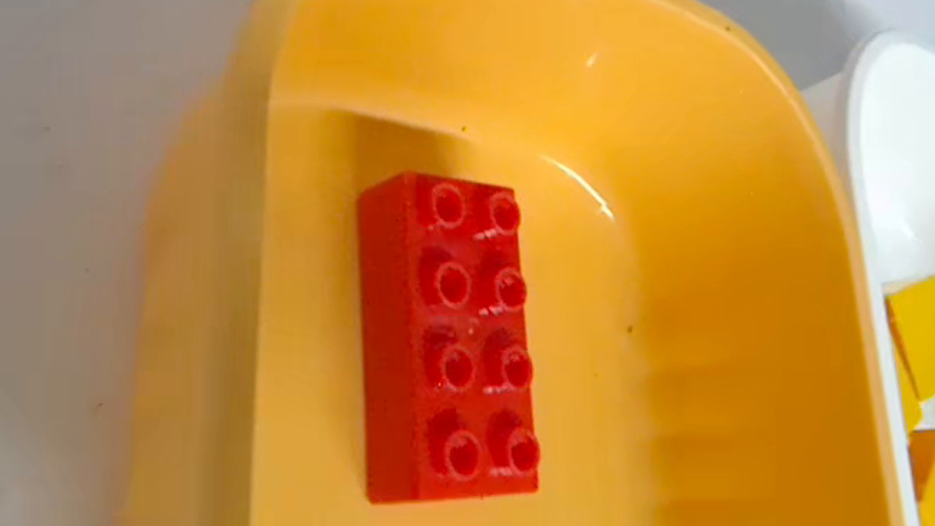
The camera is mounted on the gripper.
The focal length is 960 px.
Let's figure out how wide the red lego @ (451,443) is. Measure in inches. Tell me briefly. Width-wise, the red lego @ (451,443) comes in at 1.4 in.
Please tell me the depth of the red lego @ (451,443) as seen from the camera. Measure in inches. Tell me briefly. Along the camera's viewing axis, the red lego @ (451,443) is 7.5 in out.
